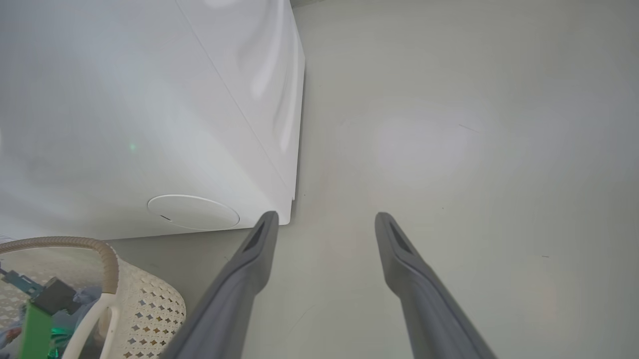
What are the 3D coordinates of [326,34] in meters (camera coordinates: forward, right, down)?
(0.683, 0.023, -0.463)

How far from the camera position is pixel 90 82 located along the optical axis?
0.158m

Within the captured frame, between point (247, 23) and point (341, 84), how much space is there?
1.021ft

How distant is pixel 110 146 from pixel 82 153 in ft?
0.116

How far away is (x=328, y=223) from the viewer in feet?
1.232

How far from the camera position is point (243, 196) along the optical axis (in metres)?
0.282

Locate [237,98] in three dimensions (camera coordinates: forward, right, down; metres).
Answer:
(0.235, -0.078, -0.097)

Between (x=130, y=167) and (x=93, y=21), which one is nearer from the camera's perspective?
(x=93, y=21)

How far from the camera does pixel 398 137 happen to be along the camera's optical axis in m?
0.438

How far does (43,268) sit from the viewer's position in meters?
0.333

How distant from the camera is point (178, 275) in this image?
374 millimetres

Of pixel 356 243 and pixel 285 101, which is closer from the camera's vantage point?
pixel 356 243

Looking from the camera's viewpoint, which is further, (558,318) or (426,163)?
(426,163)

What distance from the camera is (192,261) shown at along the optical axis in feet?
1.253

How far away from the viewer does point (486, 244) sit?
31.4 centimetres

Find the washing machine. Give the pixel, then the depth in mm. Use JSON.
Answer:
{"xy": [125, 99], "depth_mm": 171}

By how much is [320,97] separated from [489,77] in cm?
34.2

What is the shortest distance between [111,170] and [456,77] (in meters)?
0.593
